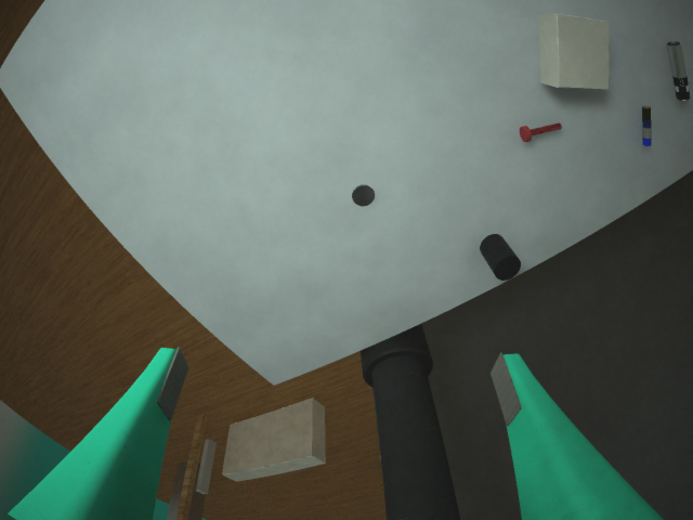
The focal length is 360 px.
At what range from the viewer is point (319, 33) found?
0.233 m

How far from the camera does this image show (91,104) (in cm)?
24.3

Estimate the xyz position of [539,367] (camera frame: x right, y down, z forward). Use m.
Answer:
(0.386, 0.215, 0.616)

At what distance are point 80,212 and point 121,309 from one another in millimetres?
563

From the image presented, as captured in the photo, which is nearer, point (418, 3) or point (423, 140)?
point (418, 3)

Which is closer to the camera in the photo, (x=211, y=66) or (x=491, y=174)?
(x=211, y=66)

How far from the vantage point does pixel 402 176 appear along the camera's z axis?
304mm

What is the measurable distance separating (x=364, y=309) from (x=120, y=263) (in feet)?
4.909

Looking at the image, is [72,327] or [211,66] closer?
[211,66]

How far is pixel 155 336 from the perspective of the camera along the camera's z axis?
1698 mm

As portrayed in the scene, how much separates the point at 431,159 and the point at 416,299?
0.519 ft

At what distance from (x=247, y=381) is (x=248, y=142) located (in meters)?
1.893

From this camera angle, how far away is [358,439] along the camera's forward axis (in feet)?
7.763

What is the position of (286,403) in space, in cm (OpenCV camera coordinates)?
(-37.1, 88.7, 205.7)

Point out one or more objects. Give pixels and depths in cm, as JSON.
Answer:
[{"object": "coin", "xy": [363, 195], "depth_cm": 31.1}, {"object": "battery", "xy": [646, 126], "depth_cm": 26.3}, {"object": "cylinder", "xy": [499, 257], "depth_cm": 31.3}, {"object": "bolt", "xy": [535, 131], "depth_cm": 27.2}]

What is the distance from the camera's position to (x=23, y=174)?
3.702 feet

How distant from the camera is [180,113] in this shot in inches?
10.23

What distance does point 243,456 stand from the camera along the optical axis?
75.48 inches
